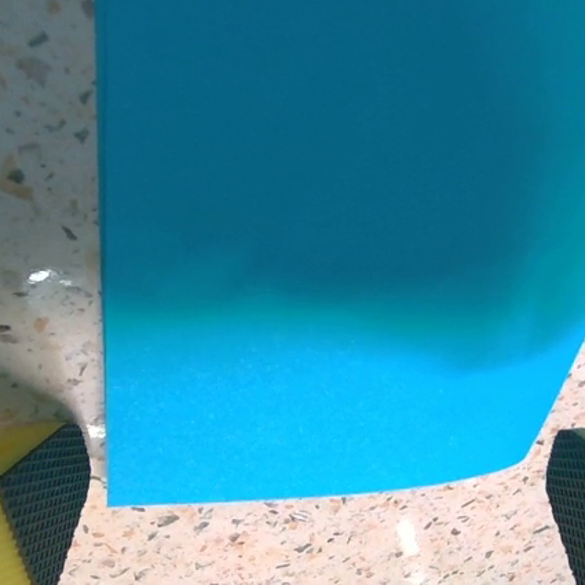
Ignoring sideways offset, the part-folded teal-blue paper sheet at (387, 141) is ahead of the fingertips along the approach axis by 0.013 m.
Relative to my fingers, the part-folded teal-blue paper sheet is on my right.
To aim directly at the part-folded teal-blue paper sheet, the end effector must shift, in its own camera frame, up.
